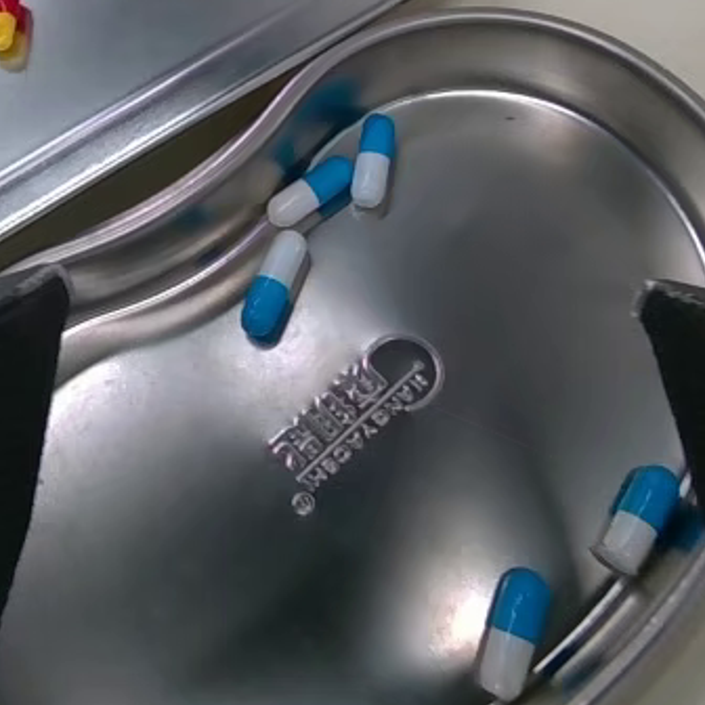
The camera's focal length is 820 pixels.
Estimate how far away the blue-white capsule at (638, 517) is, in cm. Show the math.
Actual span ≈ 2.0 cm
Edges: (612, 570), (663, 468)
Span in pixels = √((663 - 612)² + (570 - 468)²) = 114 px
Depth = focal length × actual span / span in pixels = 820 × 2.0 / 114 = 14.4 cm
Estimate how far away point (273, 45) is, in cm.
16.8
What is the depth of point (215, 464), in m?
0.156
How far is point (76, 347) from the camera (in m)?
0.167
